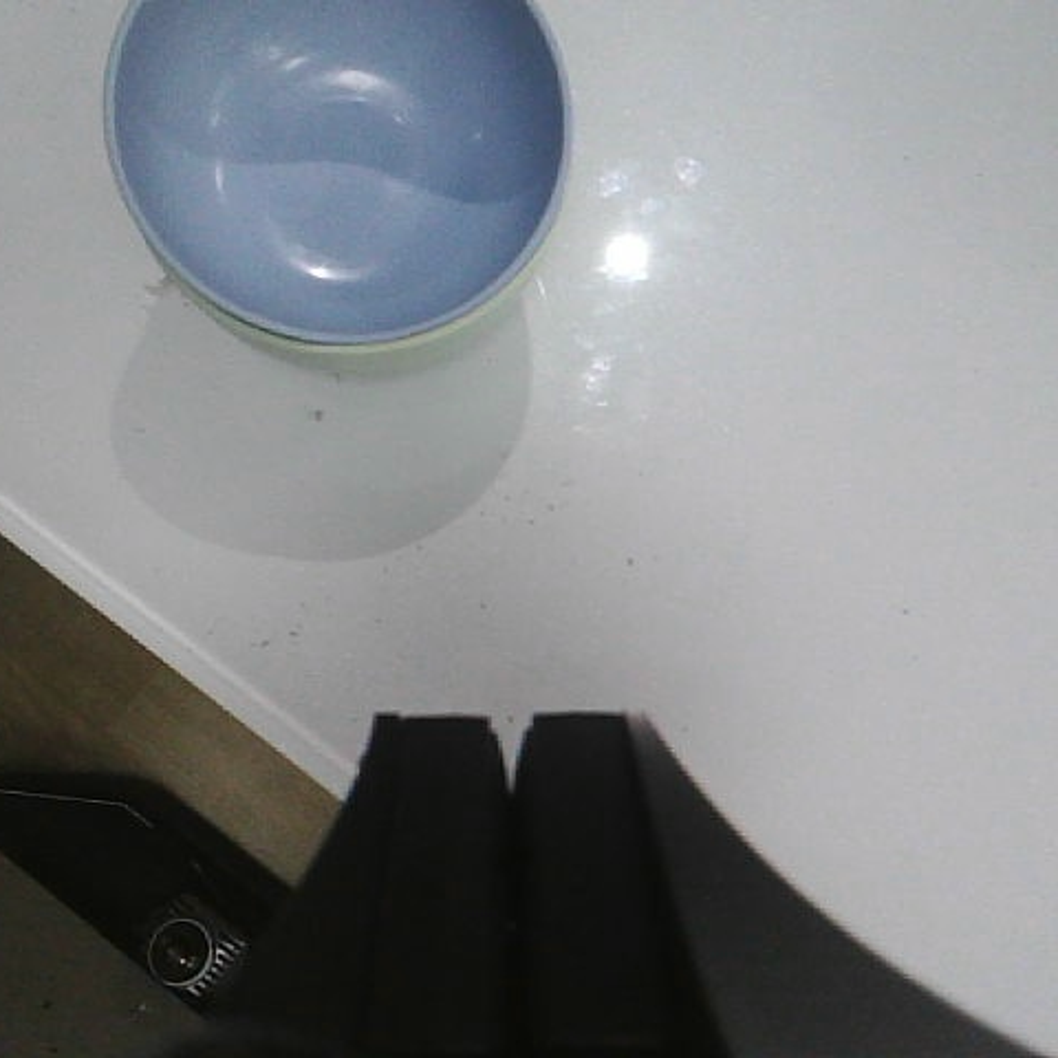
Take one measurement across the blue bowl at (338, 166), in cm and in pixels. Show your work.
True size ≈ 13.3 cm
Edge pixels: (115, 173), (560, 173)
Apparent size = 560 - 115 = 445 px
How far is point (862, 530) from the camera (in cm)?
36.7
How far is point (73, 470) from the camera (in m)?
0.366
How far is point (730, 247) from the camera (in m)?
0.403
